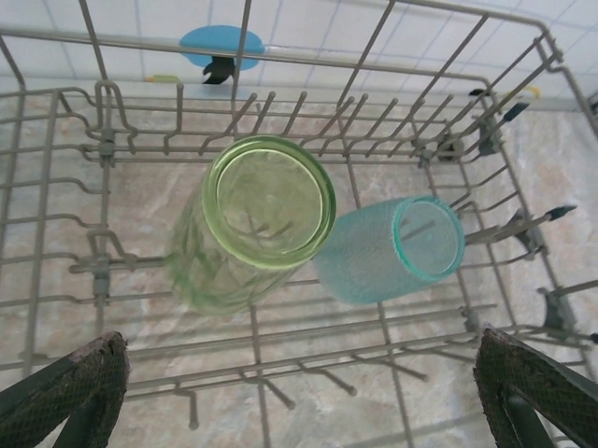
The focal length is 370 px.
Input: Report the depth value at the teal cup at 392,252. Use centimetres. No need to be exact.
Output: Estimated at 22 cm.
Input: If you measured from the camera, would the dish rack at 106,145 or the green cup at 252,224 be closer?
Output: That would be the green cup.
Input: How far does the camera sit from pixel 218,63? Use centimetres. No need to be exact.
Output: 41 cm, roughly.
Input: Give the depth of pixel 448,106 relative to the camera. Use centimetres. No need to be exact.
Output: Depth: 50 cm.
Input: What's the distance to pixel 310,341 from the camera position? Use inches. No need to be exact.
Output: 13 in.
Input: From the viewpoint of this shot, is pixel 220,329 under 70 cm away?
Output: yes
